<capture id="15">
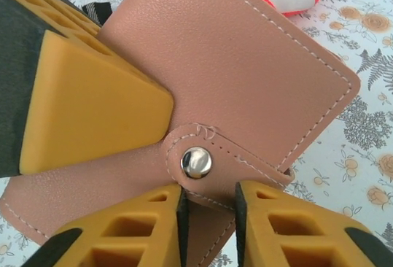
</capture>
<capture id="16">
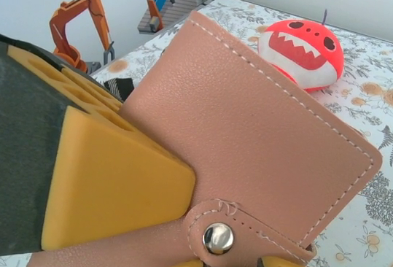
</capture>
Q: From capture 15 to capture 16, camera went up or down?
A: up
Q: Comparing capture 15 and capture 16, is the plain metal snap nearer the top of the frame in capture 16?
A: no
